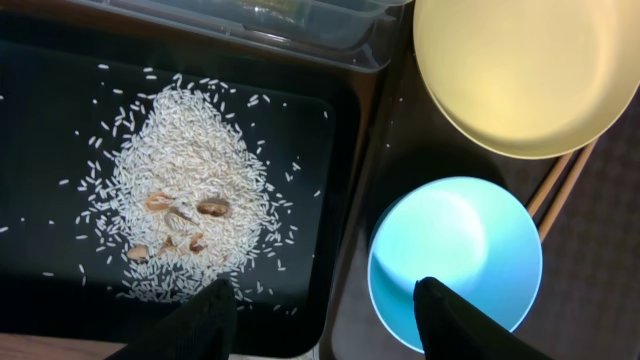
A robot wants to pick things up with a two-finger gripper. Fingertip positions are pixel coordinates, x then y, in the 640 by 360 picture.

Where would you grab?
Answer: [[471, 240], [529, 208]]

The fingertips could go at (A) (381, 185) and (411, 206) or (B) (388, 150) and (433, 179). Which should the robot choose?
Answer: A

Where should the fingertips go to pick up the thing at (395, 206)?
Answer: [[367, 206], [395, 223]]

